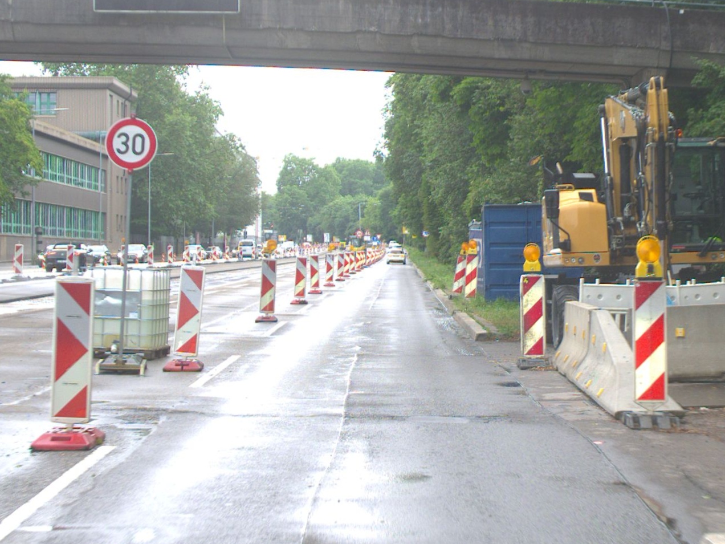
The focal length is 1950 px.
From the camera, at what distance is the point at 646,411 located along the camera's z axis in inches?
656

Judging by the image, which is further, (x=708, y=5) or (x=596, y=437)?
(x=708, y=5)

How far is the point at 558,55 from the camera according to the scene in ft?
109

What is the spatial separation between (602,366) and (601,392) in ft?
2.37

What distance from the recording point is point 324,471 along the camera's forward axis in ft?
42.9

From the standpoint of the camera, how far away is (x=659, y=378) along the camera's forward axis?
16.5m

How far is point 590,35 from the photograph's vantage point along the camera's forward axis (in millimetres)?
33095

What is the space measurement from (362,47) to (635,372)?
16.0 m

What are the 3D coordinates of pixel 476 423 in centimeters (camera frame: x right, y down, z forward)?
(97, 129, 1668)

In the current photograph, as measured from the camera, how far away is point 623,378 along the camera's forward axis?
61.1 feet

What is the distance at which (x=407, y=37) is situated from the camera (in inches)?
1308

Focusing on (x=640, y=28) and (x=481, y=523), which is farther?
(x=640, y=28)

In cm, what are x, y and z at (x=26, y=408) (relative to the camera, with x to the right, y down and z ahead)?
(-300, 120, 1749)

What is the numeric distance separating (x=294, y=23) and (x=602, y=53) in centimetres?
528

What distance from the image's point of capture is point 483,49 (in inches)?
1312

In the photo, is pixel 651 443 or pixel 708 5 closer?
pixel 651 443

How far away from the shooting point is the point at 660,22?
109 ft

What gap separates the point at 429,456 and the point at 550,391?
21.4 feet

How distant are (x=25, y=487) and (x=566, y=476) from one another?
11.6 feet

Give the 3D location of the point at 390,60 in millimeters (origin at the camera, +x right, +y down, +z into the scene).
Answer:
(506, -3769, 35108)

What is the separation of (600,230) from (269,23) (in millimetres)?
7400

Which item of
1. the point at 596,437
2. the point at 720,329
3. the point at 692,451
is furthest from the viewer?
the point at 720,329

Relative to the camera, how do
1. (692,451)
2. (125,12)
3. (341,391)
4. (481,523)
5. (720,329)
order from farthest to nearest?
(125,12)
(720,329)
(341,391)
(692,451)
(481,523)
